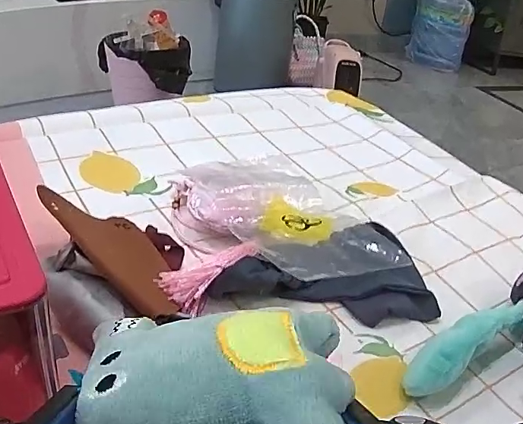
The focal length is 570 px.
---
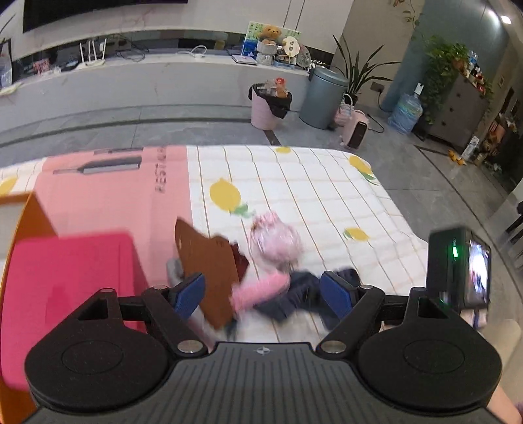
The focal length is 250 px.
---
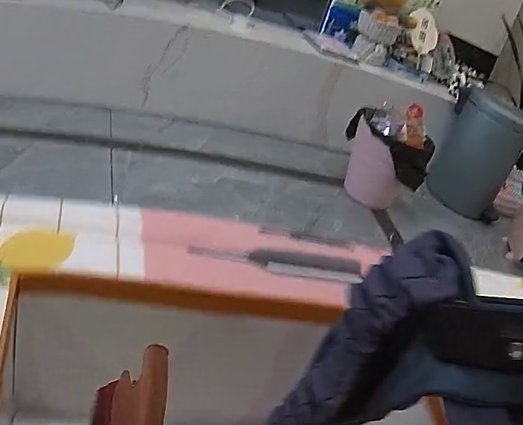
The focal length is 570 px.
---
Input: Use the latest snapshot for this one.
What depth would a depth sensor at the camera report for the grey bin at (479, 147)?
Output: 169.4 cm
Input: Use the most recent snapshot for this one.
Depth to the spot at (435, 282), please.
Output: 17.0 cm
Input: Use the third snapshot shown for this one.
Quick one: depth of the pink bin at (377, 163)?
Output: 149.1 cm
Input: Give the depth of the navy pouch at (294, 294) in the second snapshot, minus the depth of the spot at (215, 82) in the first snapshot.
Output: -155.2 cm
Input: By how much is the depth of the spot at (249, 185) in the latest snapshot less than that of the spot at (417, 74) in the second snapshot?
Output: 33.9 cm
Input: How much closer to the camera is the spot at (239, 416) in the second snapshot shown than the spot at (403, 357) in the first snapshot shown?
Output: 27.1 cm
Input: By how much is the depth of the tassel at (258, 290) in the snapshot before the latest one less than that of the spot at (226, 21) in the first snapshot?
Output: 142.8 cm
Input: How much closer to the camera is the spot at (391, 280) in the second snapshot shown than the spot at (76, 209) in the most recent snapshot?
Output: 13.4 cm
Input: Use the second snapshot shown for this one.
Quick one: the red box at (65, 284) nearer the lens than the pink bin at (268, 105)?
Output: yes
